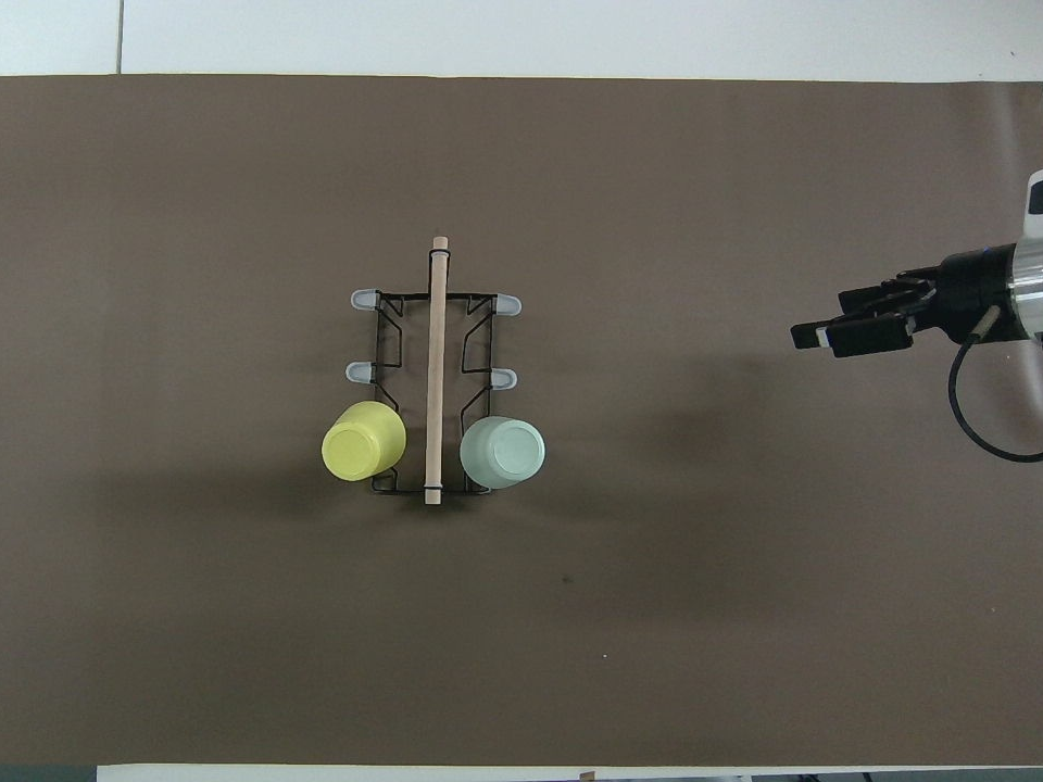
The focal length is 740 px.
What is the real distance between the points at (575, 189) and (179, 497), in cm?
58.3
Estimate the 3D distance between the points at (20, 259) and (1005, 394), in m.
1.153
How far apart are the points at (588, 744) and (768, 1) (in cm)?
90.5
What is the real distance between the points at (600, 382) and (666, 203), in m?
0.231
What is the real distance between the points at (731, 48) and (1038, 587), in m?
0.718
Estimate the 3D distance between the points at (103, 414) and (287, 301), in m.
0.245
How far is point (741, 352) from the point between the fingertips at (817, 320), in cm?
16.6
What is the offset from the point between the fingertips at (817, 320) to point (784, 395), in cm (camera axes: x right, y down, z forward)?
4.3, 7.1, 15.3
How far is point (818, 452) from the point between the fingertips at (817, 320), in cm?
21.7
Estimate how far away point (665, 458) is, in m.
0.847
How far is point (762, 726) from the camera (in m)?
0.814
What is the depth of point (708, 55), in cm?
90.6
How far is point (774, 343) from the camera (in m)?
0.865
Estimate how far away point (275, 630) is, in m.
0.828
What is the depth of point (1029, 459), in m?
0.845
